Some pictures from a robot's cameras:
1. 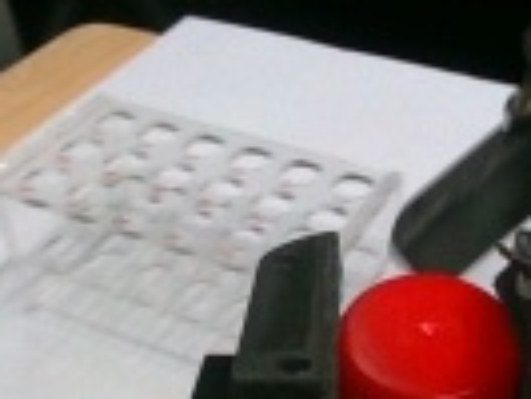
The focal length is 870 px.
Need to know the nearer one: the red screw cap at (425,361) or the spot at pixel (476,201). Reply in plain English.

Should be the red screw cap at (425,361).

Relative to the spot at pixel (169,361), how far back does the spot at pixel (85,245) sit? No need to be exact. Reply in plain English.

63 mm more distance.

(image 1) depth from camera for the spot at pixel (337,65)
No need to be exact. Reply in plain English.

586 mm or so.

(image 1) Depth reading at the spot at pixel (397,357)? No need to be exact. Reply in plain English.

Roughly 82 mm.

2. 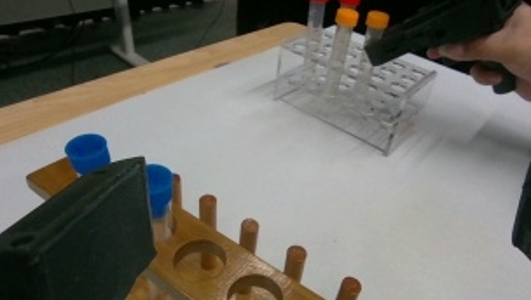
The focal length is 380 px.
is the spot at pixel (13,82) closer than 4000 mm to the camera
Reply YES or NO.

YES

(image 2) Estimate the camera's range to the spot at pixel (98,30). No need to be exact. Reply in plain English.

About 2111 mm.

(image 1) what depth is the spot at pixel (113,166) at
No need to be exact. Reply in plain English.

Roughly 384 mm from the viewpoint.

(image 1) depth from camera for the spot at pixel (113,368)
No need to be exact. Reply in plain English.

380 mm from the camera.

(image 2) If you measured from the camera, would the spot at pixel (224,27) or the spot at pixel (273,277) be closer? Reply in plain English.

The spot at pixel (273,277) is nearer.

